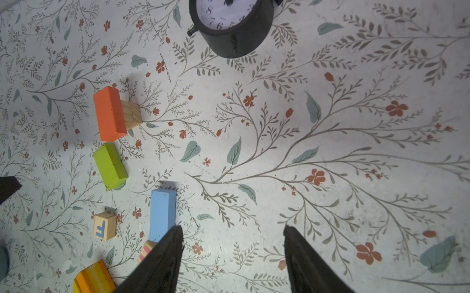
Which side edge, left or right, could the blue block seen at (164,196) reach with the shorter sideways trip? left
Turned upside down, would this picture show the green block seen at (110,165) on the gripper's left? no
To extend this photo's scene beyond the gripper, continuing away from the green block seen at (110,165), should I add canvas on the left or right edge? right
